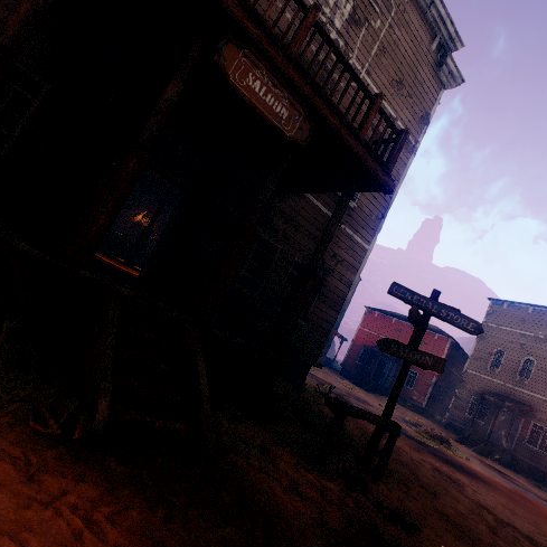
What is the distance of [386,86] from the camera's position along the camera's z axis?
10.9 m

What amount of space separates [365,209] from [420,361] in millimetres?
5977

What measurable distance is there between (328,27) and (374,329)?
95.7 ft

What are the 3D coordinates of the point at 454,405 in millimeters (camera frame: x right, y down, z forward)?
(13869, 10032, 28284)

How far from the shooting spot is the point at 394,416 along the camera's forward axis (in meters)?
18.5

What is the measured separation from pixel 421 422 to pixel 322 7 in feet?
82.6

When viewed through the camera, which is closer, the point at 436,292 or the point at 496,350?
the point at 436,292

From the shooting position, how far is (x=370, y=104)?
20.8 feet

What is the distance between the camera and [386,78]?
1083 centimetres

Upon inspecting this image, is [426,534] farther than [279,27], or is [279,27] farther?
[279,27]

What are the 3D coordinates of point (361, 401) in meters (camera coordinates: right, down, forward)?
(4.52, 6.49, 18.81)

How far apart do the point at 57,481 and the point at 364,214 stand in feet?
34.5

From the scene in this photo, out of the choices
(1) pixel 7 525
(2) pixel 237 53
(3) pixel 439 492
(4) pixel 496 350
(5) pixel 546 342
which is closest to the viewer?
(1) pixel 7 525

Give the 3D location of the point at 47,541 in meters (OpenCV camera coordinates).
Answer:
(-1.11, 1.31, 1.78)

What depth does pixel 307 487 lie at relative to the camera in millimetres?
4068

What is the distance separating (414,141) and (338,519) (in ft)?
38.4

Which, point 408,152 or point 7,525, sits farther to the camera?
point 408,152

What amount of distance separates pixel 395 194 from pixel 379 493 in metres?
9.25

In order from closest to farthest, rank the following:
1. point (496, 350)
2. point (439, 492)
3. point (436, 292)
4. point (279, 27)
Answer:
1. point (436, 292)
2. point (439, 492)
3. point (279, 27)
4. point (496, 350)

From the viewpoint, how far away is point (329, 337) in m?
11.3

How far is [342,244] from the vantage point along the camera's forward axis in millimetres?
10994

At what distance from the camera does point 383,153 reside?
22.0ft

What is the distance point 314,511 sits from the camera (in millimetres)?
3608
